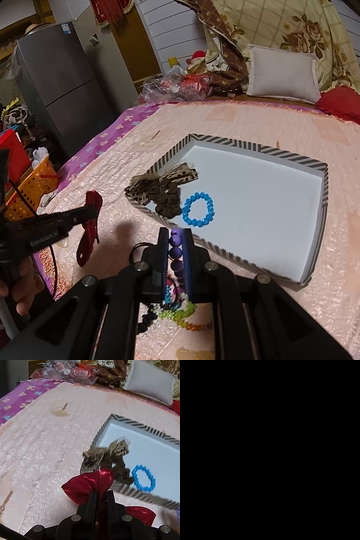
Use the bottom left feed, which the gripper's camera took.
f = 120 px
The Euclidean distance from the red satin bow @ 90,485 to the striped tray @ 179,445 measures 14.3 in.
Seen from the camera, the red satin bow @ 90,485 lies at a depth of 4.7 in.
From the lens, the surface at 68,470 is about 10.1 in away.
